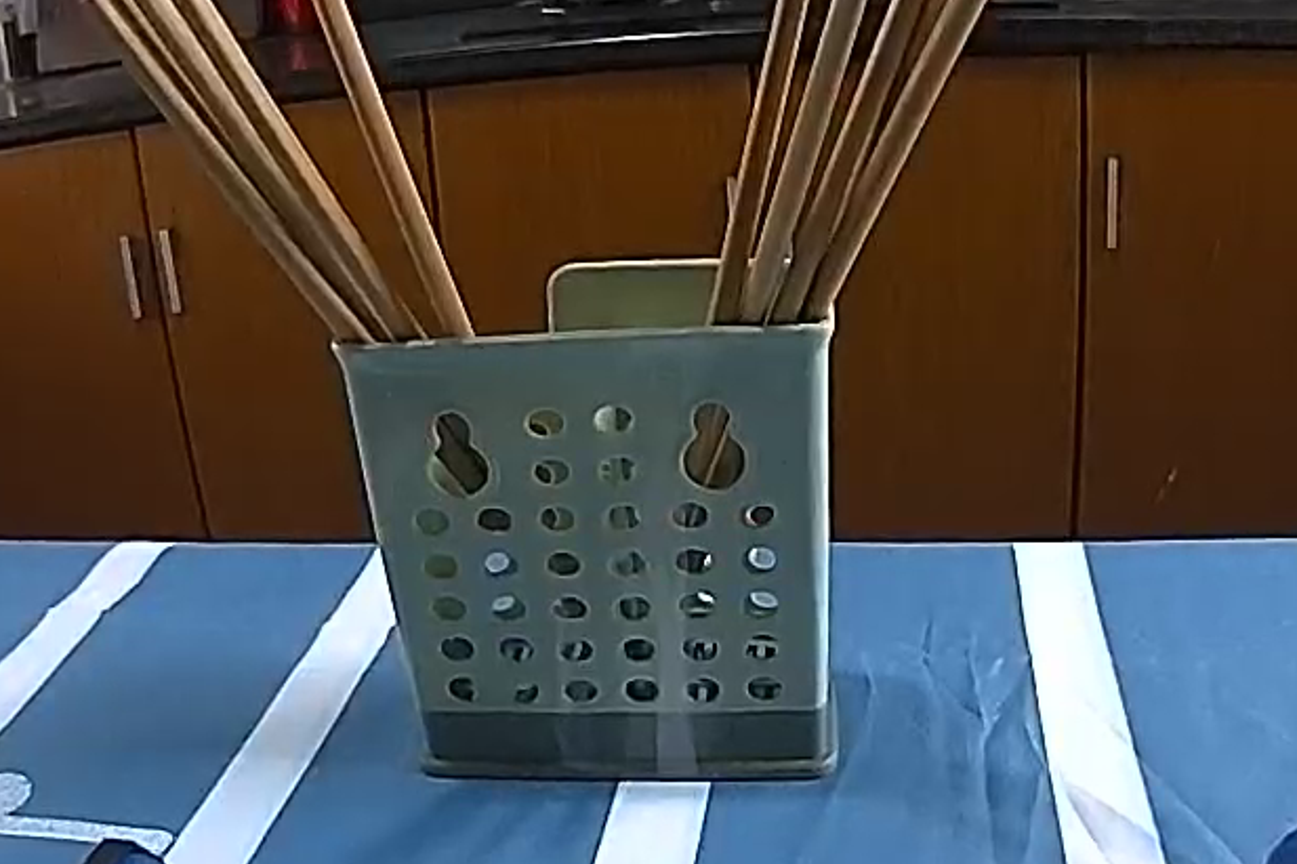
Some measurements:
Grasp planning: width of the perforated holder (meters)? 0.127 metres
